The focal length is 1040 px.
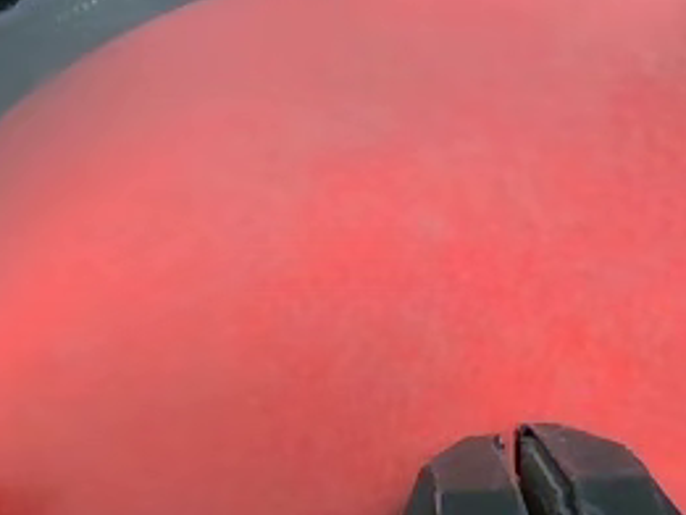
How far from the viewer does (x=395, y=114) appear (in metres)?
0.149

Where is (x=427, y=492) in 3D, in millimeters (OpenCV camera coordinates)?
(7, 19, 81)

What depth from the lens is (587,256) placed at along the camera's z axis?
12.7cm

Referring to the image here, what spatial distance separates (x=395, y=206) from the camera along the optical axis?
13.6 centimetres

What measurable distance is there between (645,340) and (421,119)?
4.8 centimetres

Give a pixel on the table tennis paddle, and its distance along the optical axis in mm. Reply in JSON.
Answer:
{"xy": [445, 266], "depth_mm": 128}

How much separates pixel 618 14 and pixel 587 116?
0.99 inches

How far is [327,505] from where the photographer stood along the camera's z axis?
0.337ft

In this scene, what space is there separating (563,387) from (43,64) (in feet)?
0.308

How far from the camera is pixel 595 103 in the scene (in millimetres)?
148

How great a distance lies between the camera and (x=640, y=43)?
0.156 meters

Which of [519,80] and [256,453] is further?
[519,80]

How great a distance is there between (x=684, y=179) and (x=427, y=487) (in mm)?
71

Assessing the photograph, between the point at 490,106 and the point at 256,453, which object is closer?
the point at 256,453

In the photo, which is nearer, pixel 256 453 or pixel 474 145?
pixel 256 453

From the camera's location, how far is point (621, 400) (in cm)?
11.1

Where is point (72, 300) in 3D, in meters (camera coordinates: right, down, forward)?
(-0.032, 0.005, 0.126)

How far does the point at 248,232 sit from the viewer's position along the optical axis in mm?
134
